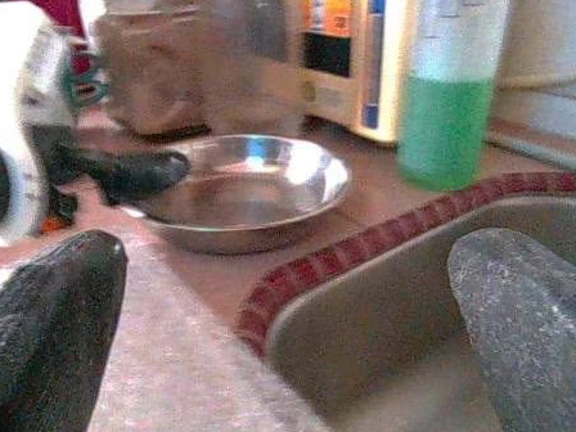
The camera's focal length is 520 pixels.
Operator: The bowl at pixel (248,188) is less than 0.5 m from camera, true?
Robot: yes
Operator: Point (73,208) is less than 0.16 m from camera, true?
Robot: no
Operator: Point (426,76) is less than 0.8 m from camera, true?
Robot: yes
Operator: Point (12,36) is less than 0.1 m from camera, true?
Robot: no
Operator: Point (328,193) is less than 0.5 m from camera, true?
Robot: yes
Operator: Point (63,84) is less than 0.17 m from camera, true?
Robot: no
